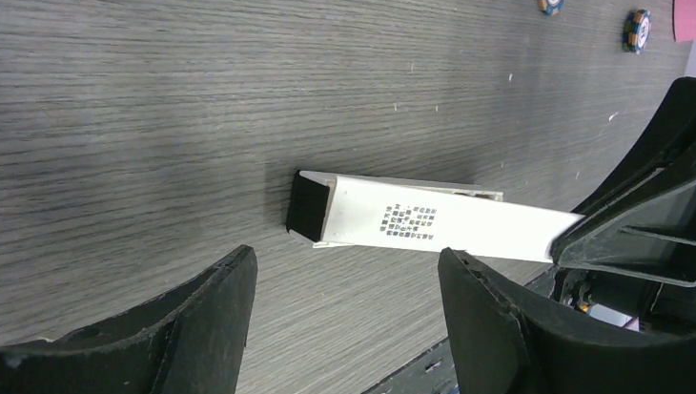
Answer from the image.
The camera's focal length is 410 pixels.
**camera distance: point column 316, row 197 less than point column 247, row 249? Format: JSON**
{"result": false}

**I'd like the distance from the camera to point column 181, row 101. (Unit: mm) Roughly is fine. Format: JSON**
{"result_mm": 144}

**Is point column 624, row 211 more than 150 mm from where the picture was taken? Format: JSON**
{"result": true}

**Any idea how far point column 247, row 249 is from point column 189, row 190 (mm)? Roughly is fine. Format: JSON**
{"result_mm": 35}

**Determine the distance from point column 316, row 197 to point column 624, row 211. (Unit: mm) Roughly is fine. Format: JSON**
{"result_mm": 152}

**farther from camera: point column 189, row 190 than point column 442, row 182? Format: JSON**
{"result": false}

